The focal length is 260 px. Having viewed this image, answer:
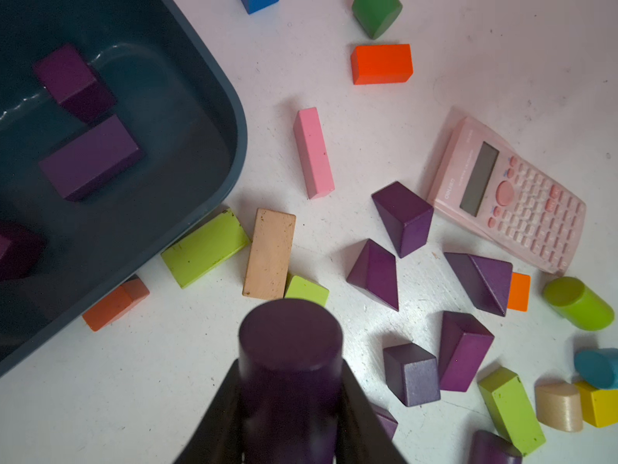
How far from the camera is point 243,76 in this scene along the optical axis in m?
0.207

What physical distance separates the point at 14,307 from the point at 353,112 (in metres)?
0.292

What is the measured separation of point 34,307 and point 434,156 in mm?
335

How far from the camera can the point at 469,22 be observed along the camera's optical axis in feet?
0.837

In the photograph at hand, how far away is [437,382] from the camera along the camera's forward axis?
0.672ft

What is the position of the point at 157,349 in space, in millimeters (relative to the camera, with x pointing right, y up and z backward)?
(-116, -84, -188)

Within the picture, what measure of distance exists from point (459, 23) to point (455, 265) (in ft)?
0.688

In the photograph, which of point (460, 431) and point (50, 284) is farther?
point (460, 431)

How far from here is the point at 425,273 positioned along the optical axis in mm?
238

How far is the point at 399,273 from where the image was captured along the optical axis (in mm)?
232

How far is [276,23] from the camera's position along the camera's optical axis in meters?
0.214

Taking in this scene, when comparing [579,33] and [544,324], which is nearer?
[544,324]

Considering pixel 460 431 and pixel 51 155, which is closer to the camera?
pixel 51 155

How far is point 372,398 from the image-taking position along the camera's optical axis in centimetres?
22.5

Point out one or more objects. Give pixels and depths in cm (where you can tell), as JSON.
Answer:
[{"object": "dark purple wooden cylinder brick", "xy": [289, 341], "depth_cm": 6.6}, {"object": "dark teal plastic storage bin", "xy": [235, 132]}]

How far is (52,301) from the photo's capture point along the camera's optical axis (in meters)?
0.170

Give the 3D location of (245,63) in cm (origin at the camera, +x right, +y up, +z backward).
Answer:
(-5.3, 13.0, -20.7)

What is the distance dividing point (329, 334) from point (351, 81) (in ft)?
0.717
